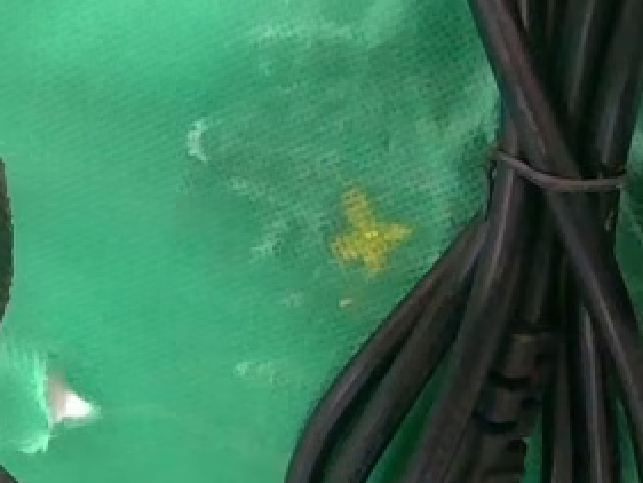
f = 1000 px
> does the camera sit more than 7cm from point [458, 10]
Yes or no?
Yes
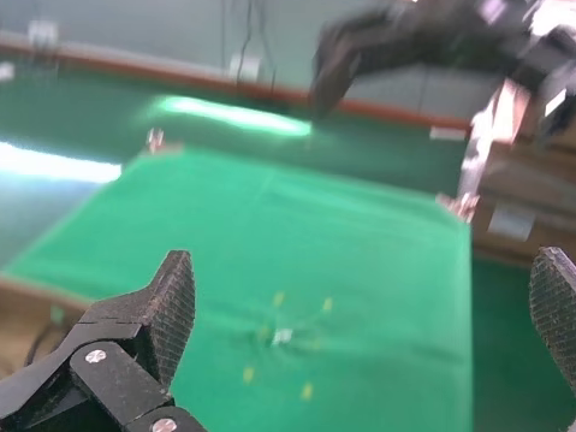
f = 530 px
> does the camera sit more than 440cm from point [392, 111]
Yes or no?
No
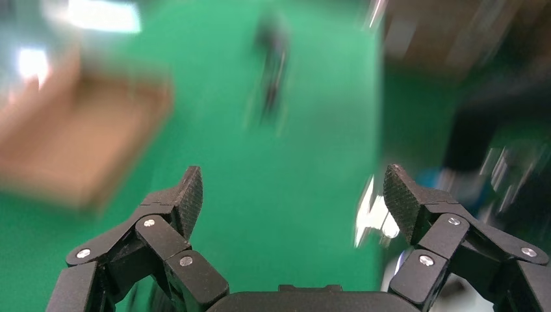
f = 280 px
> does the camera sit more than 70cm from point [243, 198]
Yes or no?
No
